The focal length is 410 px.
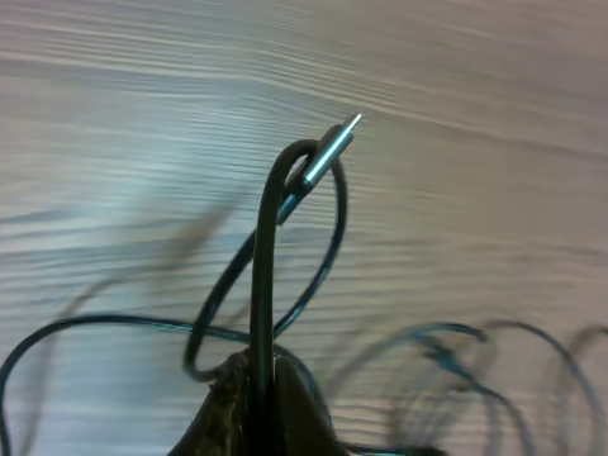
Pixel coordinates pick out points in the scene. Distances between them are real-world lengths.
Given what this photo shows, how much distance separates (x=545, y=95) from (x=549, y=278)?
0.506 ft

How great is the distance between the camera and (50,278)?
24.7 cm

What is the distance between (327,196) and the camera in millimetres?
303

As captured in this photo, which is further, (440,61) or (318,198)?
(440,61)

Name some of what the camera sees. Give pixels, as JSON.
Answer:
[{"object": "thin black cable", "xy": [264, 265]}]

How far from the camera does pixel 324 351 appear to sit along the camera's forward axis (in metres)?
0.30

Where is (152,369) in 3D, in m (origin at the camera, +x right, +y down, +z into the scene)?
(-0.100, 0.094, 0.264)

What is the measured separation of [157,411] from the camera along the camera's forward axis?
0.27m

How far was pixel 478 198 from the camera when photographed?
341mm

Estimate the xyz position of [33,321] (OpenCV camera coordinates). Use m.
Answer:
(-0.170, 0.059, 0.244)

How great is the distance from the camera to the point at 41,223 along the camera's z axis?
0.808 feet

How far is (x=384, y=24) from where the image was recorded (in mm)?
320

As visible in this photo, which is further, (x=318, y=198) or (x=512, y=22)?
(x=512, y=22)

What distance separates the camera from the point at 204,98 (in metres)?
0.28

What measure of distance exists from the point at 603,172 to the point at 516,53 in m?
0.13

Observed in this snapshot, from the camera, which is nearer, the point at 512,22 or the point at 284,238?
the point at 284,238

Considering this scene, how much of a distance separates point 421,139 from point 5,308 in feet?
1.03

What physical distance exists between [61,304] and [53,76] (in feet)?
0.48
